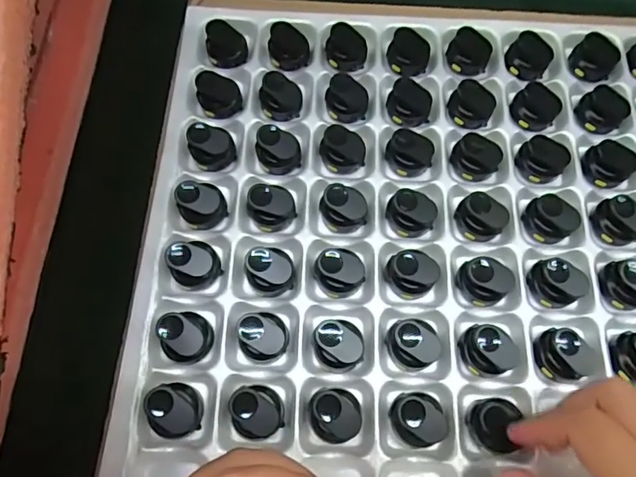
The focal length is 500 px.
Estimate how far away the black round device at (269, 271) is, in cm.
30.1
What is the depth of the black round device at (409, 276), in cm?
30.1
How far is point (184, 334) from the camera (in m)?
0.28
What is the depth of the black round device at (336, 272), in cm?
30.2
